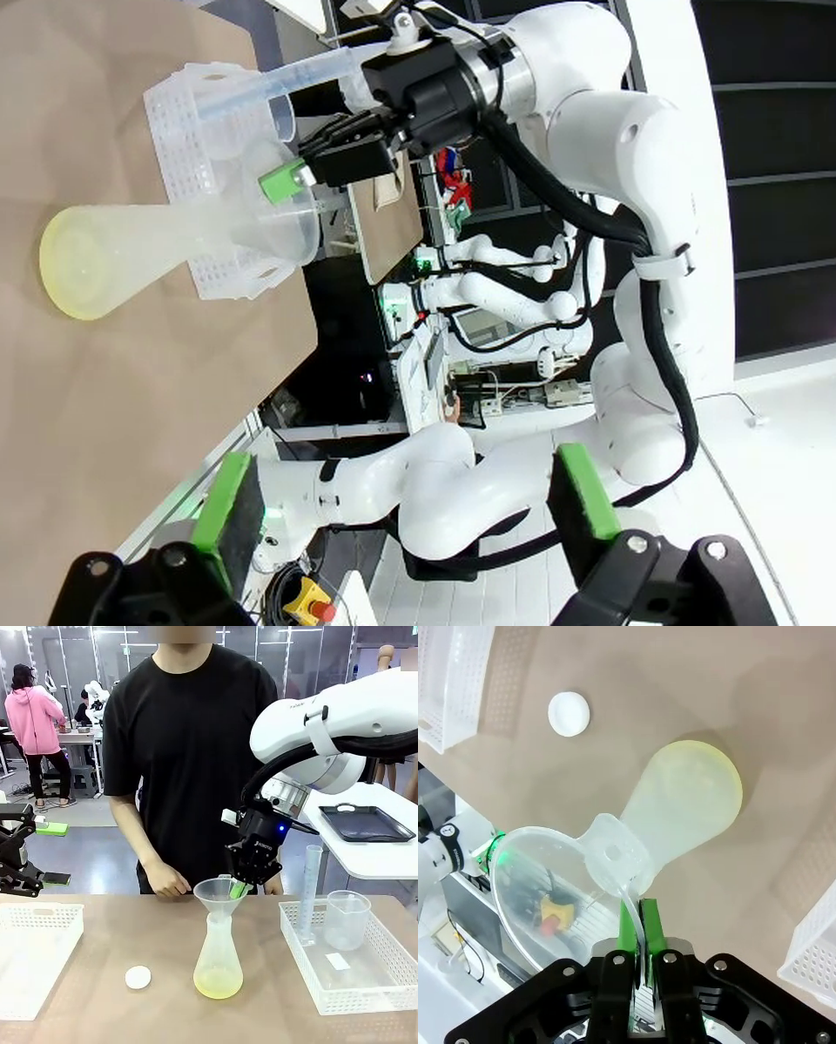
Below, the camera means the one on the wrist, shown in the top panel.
Can you tell me whether pixel <782, 433> or pixel <808, 480> is closer to the camera? Tell me briefly.
Should be pixel <808, 480>.
Depth of pixel <411, 341> minus depth of pixel <101, 187>? Answer in a sentence.
My estimate is 163 centimeters.
Does the camera see pixel <112, 109> at a greater distance than pixel <794, 288>? (yes/no)
No
Give me the range from the camera to pixel <275, 467>. Answer in a sentence.
It's about 85 centimeters away.
Compute the norm of the vector from pixel <112, 109> to pixel <411, 341>. Tell me briefly.
Best guess: 167 centimeters.
Measure pixel <101, 187> to pixel <782, 433>, straight line. Answer in a sentence.
The distance is about 465 centimeters.
